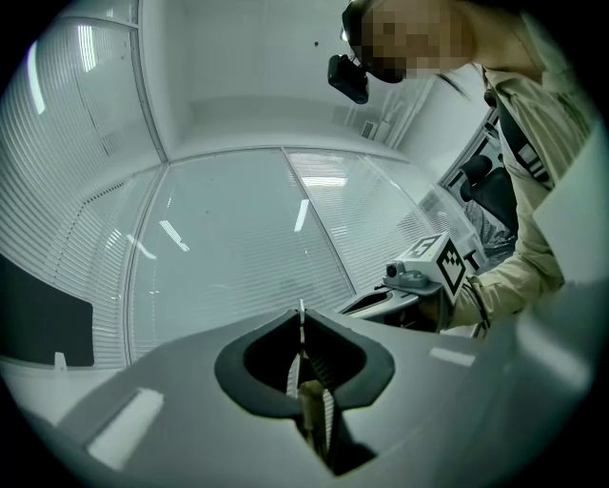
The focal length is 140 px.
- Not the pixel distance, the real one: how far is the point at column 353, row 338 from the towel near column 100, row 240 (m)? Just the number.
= No towel in this image.
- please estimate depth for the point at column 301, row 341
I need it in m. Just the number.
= 0.100
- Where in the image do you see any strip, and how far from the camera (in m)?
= column 303, row 335, 0.099 m
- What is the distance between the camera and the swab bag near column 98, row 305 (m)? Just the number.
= Not found.
